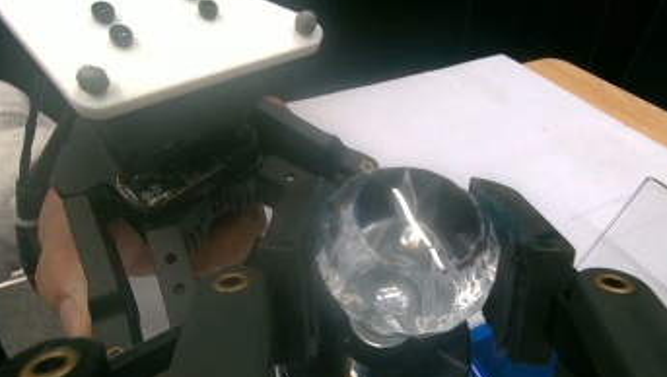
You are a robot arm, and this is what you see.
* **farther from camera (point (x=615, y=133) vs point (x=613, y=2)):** Point (x=613, y=2).
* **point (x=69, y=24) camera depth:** 4 in.
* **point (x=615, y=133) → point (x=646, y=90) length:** 46 in.
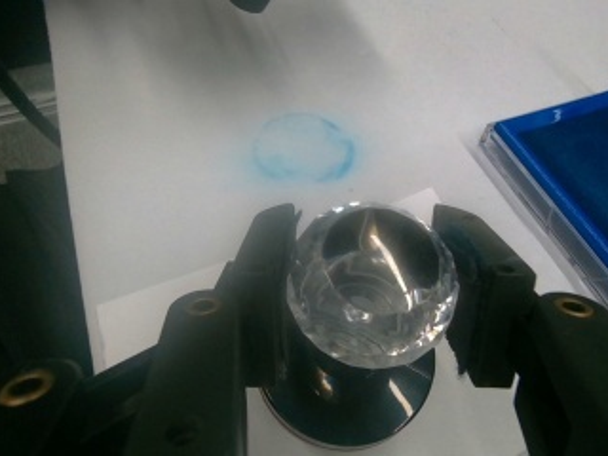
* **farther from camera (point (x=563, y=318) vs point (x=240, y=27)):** Point (x=240, y=27).
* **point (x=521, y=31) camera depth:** 10 in.
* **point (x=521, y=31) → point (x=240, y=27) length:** 7 in.
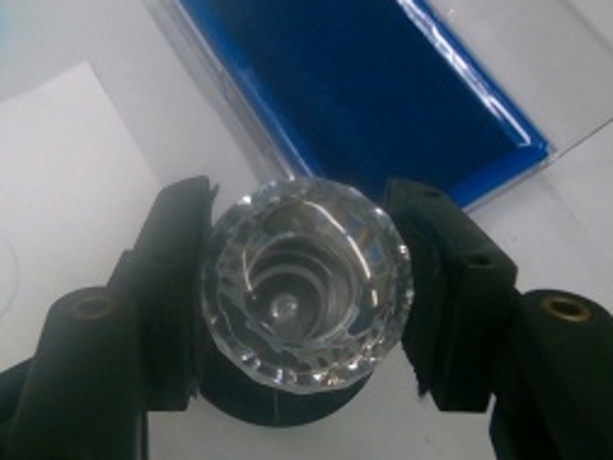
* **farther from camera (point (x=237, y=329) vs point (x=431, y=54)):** Point (x=431, y=54).
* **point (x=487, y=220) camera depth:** 8 in.
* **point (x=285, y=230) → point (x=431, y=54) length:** 5 in.
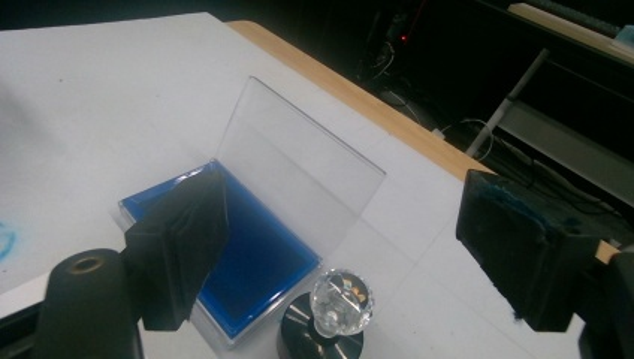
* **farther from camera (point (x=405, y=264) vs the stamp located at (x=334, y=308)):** Point (x=405, y=264).
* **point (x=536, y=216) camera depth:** 3 in.
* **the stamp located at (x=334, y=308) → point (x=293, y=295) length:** 3 in.
